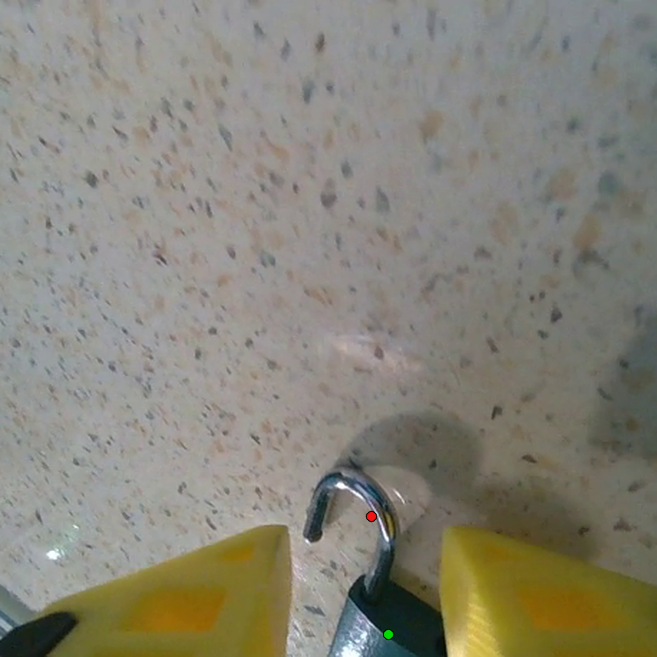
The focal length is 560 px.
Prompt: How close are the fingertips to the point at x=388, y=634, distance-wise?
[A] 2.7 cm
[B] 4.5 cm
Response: A

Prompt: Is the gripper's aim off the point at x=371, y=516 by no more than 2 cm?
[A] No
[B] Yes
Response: B

